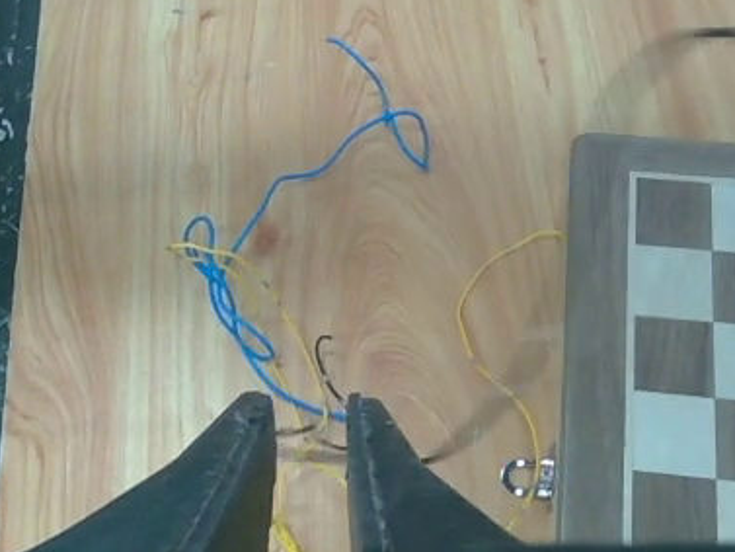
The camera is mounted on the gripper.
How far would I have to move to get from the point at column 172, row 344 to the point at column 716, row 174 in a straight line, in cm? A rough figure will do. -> Best guess: 24 cm.
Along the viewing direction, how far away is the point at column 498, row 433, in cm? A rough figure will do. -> Roughly 34 cm.
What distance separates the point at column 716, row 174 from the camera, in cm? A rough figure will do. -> Maybe 35 cm.
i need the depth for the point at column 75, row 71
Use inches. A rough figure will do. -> The camera is 16 in from the point at column 75, row 71.
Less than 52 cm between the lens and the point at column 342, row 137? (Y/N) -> Y
